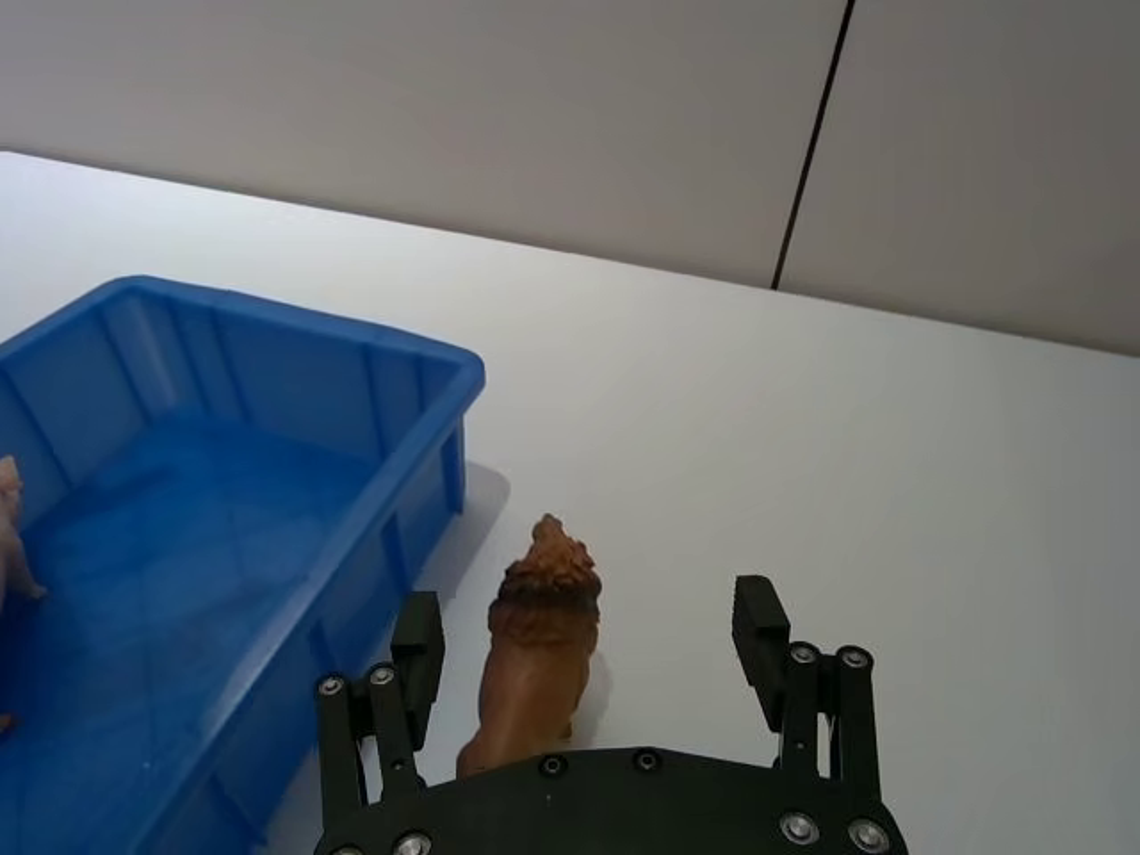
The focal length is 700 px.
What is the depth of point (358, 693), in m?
0.145
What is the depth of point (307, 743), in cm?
22.1
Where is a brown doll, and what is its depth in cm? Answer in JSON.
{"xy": [544, 610], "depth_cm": 20.4}
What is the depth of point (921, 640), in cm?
27.0
